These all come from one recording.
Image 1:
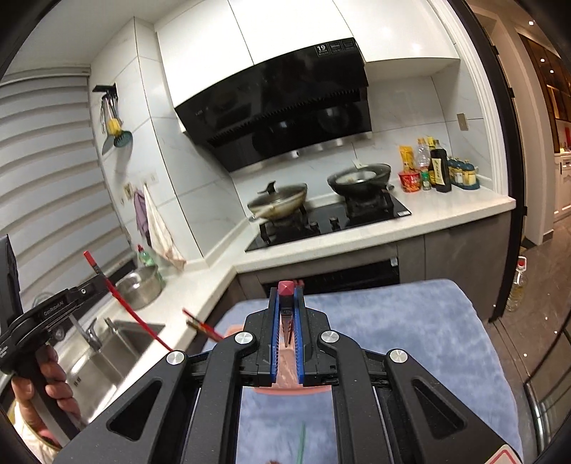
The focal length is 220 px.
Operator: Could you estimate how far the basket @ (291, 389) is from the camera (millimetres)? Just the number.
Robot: 354
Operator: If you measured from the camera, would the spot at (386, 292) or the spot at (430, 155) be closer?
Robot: spot at (386, 292)
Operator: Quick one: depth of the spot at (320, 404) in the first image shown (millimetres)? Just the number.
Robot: 315
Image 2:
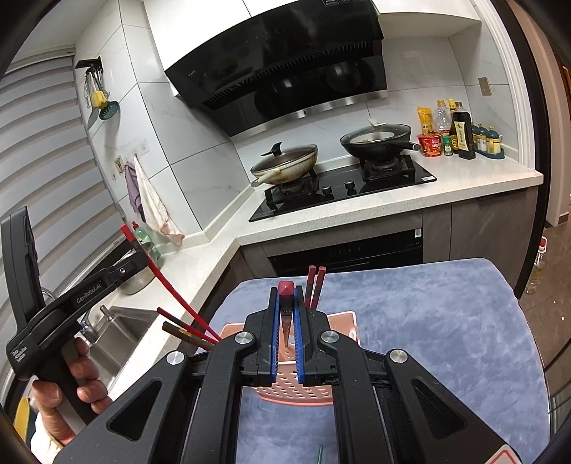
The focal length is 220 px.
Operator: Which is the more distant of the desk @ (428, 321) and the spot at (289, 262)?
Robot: spot at (289, 262)
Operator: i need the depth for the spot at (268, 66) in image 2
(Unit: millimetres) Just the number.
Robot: 690
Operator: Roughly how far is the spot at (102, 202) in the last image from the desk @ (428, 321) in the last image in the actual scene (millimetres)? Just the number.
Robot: 1329
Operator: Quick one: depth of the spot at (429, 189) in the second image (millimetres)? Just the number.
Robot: 618
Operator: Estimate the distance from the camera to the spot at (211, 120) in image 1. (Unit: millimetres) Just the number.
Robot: 924
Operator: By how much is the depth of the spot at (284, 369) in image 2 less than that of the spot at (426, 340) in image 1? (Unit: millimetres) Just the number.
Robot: 123
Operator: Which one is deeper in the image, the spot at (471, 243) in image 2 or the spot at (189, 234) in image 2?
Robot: spot at (189, 234) in image 2
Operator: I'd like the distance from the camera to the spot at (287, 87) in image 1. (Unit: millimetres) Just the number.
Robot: 802
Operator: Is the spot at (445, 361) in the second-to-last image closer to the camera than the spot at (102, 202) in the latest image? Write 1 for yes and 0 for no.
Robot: 1
